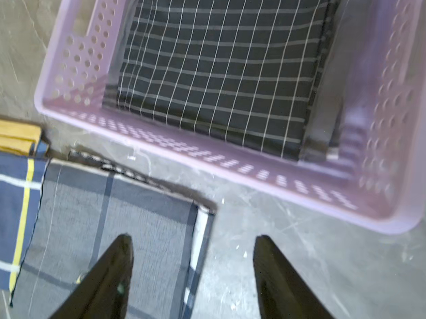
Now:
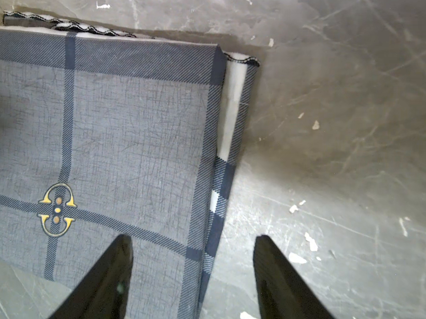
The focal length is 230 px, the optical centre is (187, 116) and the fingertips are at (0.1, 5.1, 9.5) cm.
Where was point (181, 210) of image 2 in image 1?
[166, 299]
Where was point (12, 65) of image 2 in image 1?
[72, 189]
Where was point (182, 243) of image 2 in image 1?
out of view
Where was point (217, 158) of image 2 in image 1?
[189, 267]
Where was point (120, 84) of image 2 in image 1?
[136, 212]
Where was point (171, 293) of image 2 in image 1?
out of view
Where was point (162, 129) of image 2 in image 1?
[158, 243]
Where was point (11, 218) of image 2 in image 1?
[52, 292]
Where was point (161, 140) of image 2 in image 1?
[157, 250]
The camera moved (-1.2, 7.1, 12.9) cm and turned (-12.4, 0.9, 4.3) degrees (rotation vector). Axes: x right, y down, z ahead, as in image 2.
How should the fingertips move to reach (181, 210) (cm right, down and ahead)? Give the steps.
In image 1: (166, 299)
Lens distortion: small, but non-square pixels can throw off triangulation
Depth ≈ 15.9 cm
Right of the camera ≈ -0.4 cm
Down from the camera ≈ 6.1 cm
From the fingertips = (right, down, depth) - fingertips = (-0.4, 6.1, 15.9) - (0.1, 5.1, 9.5) = (-0.5, 1.0, 6.4) cm
Would closing now pinch that exact spot? no
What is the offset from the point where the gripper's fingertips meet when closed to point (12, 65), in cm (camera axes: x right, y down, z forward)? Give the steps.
In image 1: (72, 189)
Lens distortion: small, but non-square pixels can throw off triangulation
Depth ≈ 18.3 cm
Right of the camera ≈ -14.0 cm
Down from the camera ≈ -3.8 cm
From the fingertips = (right, down, depth) - fingertips = (-14.0, -3.8, 18.3) - (0.1, 5.1, 9.5) = (-14.1, -8.9, 8.8) cm
Would closing now pinch that exact spot? no
